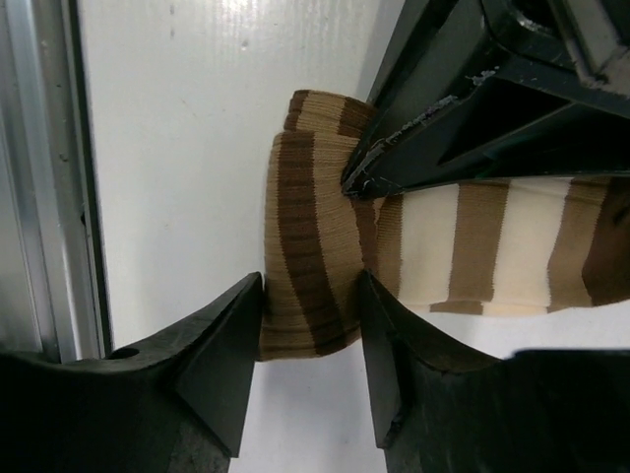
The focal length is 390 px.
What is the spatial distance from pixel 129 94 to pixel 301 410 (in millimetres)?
167

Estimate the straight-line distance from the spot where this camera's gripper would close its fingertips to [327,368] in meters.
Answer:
0.063

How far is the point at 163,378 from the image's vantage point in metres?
0.061

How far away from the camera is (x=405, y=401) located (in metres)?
0.065

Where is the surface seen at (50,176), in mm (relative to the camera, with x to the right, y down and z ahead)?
(-114, -24, 161)

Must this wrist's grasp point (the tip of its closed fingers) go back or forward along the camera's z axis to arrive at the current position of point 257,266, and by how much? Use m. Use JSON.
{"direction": "forward", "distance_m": 0.024}

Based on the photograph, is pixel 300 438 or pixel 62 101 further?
pixel 300 438

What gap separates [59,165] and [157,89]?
0.177ft

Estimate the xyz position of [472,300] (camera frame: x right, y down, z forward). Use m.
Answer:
(0.064, 0.028, 0.165)

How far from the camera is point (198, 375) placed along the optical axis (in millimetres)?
76

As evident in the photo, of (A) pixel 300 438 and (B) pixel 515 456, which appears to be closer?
(B) pixel 515 456

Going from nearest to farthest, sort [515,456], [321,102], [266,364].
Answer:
[515,456] < [321,102] < [266,364]

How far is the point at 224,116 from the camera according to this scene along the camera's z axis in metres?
0.153

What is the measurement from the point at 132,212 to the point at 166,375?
12.3 cm

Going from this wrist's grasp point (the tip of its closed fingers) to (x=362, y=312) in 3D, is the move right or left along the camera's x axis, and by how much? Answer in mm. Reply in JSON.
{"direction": "right", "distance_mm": 19}

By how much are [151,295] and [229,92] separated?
9.9 centimetres

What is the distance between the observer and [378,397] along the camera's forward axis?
97mm

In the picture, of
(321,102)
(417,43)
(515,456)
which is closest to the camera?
(515,456)

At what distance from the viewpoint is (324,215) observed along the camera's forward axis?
0.447ft

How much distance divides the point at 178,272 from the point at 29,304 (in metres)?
0.074

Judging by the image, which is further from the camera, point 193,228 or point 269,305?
point 193,228

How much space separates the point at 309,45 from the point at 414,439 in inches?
5.25

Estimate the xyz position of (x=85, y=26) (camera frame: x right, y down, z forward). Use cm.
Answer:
(-8.9, -7.8, 14.3)

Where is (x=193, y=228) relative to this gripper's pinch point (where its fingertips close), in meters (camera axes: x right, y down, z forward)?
(-0.051, -0.021, 0.019)

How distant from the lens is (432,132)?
0.345 feet

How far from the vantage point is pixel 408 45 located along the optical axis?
0.348ft

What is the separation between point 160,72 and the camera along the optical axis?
0.486 ft
